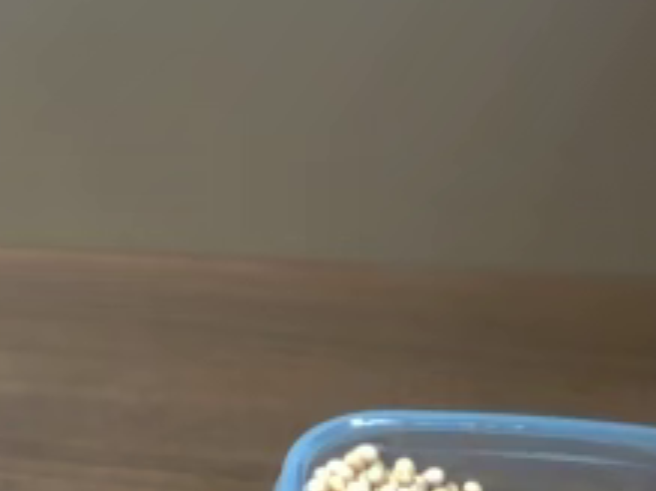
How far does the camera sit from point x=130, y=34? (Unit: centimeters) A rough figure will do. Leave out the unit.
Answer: 57
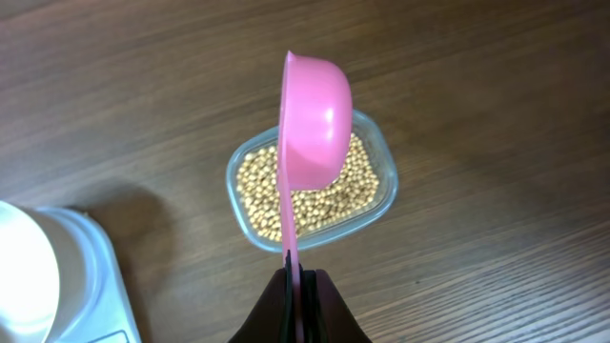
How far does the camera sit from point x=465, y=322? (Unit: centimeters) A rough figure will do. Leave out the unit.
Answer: 35
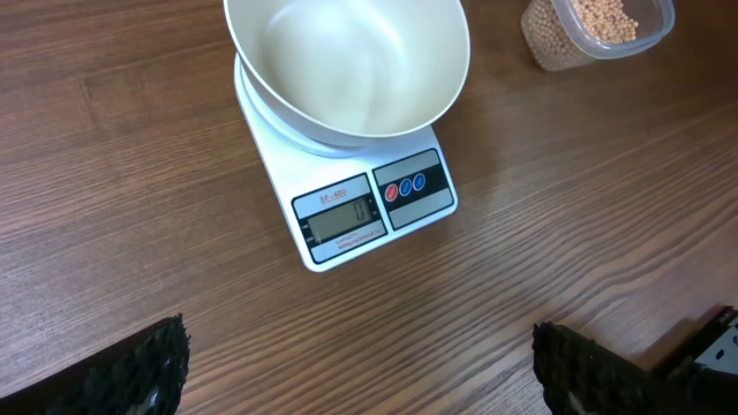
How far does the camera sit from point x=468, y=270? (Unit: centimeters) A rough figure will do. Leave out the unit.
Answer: 35
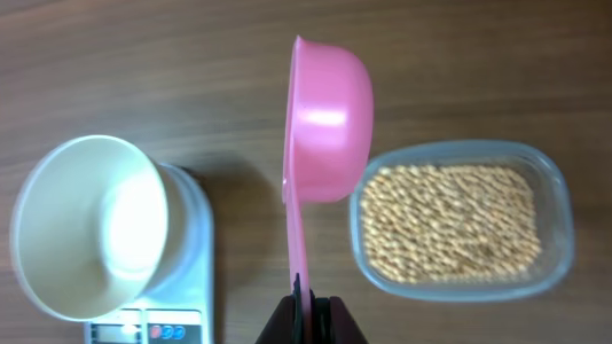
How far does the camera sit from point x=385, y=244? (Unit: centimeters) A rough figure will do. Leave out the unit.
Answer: 30
